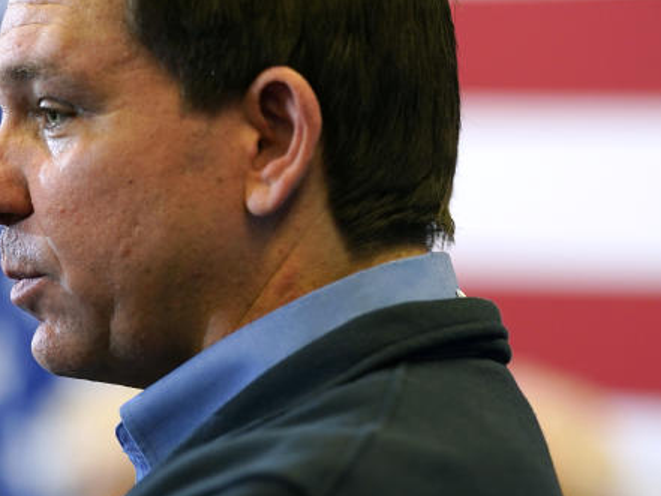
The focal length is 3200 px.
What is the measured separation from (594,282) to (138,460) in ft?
12.8

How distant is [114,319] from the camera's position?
185cm

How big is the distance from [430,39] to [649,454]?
12.6ft

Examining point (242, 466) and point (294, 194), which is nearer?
point (242, 466)

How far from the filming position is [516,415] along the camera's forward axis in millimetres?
1731

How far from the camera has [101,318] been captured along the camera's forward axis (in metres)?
1.86

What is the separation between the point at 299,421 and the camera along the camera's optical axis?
156 centimetres

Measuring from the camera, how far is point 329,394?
1587 mm

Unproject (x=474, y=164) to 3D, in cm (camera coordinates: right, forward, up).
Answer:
(27, 590, 15)

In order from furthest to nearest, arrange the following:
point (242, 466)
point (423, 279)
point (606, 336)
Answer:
point (606, 336)
point (423, 279)
point (242, 466)

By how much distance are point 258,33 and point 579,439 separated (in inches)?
136

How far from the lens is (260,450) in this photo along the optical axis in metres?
1.49

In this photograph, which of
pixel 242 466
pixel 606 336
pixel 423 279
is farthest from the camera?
pixel 606 336

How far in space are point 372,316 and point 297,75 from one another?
170 millimetres

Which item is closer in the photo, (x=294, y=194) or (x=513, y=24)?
(x=294, y=194)

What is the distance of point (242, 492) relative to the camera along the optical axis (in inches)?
54.9

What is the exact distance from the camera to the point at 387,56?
1837 millimetres

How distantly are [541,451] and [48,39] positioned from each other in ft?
1.24

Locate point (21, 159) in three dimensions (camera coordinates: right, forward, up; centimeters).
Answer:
(-18, 189, 5)

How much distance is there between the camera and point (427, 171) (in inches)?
74.6

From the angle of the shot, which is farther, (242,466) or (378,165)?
(378,165)

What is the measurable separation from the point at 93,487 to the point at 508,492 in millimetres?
3162

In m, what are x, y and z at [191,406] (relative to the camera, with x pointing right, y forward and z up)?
(-0.08, 1.78, -0.09)
